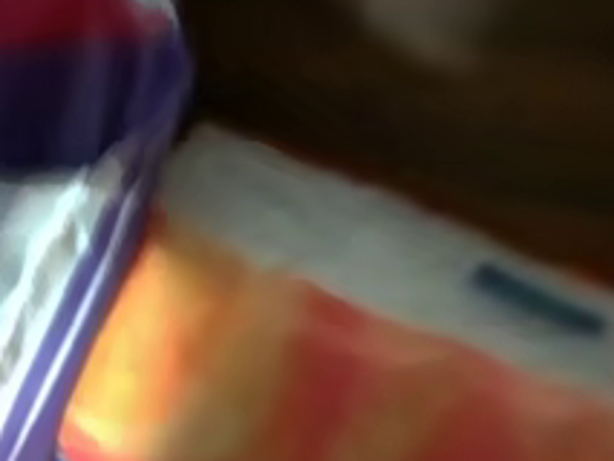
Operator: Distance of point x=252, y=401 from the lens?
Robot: Around 3.0 inches.
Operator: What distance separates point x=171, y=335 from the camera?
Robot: Close to 3.1 inches.
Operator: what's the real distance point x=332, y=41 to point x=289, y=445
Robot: ~1.6 inches
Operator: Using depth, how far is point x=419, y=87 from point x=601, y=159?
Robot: Close to 0.7 inches.
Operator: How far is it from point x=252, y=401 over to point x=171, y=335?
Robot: About 0.4 inches, straight-line.
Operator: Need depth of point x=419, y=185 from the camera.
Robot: 3.7 inches or so.
